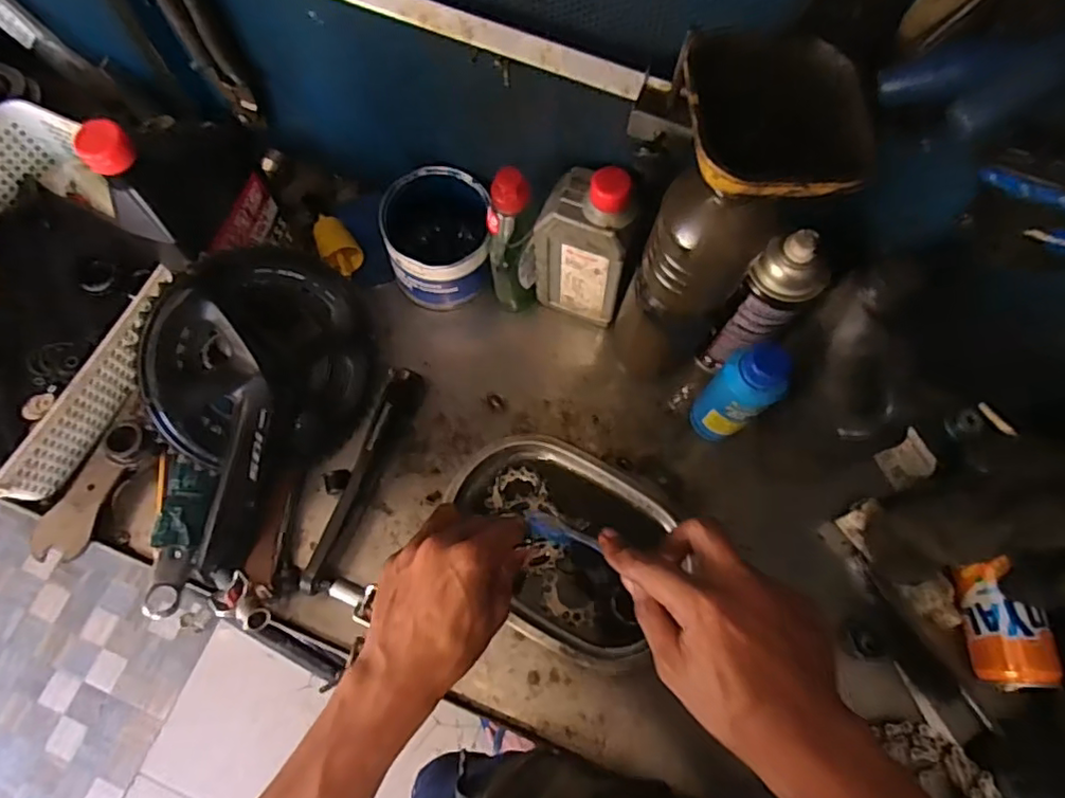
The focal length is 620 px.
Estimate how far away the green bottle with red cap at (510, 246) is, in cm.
56.5
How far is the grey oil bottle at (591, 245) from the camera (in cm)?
54.7
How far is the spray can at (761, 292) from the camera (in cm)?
51.4
